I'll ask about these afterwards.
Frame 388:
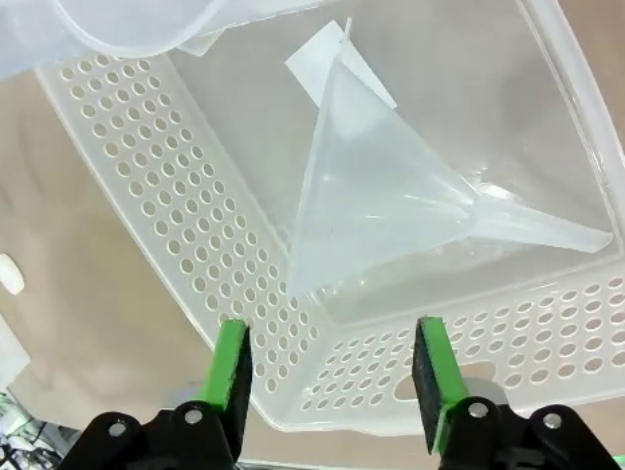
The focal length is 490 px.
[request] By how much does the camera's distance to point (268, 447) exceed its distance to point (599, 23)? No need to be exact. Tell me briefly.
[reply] 28 cm, approximately.
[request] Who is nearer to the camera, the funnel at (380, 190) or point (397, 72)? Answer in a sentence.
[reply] Point (397, 72) sits closer.
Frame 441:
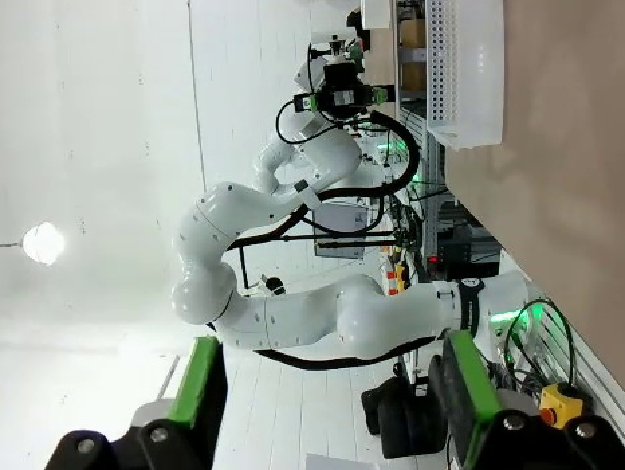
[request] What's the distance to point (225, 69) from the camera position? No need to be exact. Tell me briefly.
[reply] Somewhere near 447 cm.
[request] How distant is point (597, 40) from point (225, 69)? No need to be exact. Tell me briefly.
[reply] 446 cm or so.
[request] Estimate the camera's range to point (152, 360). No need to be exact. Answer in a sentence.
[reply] I'd say 375 cm.
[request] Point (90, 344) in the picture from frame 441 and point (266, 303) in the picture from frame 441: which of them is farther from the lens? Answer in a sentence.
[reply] My answer is point (90, 344) in the picture from frame 441.
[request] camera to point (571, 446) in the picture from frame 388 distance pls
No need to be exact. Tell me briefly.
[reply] About 8 cm from the camera.
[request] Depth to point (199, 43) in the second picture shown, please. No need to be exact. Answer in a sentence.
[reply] Its depth is about 435 cm.
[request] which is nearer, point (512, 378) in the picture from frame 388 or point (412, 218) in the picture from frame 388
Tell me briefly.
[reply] Point (512, 378) in the picture from frame 388.
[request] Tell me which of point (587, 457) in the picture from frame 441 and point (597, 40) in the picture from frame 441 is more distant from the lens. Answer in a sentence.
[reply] Point (597, 40) in the picture from frame 441, it's more distant.
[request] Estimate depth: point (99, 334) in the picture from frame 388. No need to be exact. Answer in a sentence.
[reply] The depth is 49 cm.
